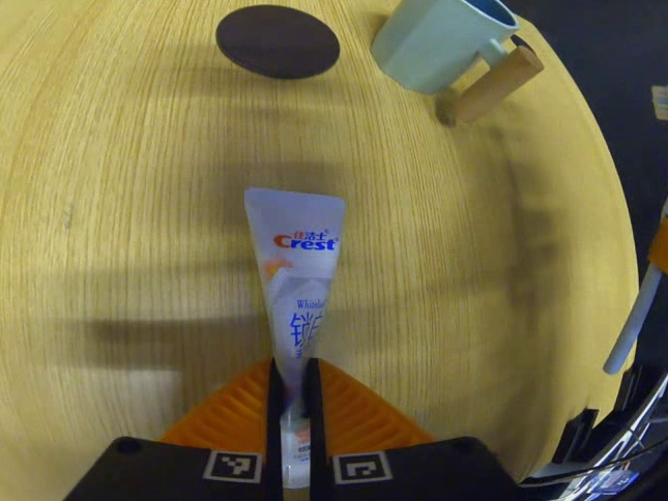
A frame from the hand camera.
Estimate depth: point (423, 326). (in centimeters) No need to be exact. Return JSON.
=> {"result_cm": 21}
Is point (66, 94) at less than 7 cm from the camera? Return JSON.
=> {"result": false}
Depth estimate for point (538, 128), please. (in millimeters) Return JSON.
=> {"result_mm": 302}
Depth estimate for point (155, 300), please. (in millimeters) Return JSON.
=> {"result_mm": 152}
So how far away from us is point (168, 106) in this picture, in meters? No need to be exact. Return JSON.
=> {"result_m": 0.17}
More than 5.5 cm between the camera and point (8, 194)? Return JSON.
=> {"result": true}
